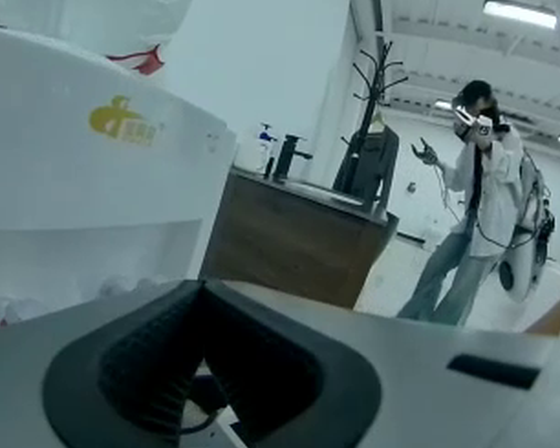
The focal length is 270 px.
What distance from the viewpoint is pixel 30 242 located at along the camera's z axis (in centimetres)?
13.7

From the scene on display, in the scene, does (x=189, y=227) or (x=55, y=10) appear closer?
(x=55, y=10)

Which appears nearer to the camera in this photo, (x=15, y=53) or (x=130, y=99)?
(x=15, y=53)

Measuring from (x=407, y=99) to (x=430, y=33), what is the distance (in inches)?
65.48

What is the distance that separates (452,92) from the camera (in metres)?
3.99

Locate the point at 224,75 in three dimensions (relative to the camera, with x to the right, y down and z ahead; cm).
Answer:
(-13.2, -38.4, 63.9)

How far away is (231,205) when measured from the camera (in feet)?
2.80

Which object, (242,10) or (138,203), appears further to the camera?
(242,10)

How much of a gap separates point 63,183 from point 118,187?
43mm

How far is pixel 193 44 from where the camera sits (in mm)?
496

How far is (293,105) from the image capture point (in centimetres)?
114.3

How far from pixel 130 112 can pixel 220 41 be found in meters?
0.56

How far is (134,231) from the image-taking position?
0.23m

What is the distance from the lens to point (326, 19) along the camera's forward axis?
117.7 centimetres

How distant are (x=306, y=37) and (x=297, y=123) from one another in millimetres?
396

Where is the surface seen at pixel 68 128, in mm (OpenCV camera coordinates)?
(-119, -50, 119)

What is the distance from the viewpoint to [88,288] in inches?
7.95
